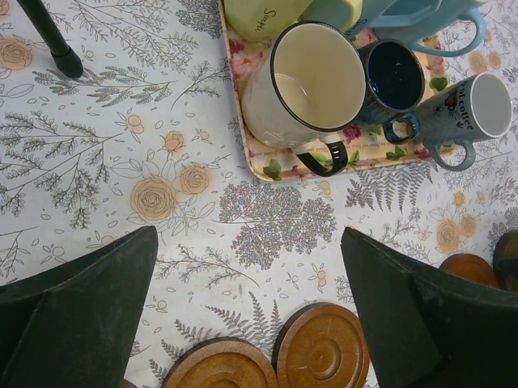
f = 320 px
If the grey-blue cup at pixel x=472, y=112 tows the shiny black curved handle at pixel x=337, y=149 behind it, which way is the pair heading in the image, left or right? right
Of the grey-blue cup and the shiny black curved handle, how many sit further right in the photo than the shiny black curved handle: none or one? one
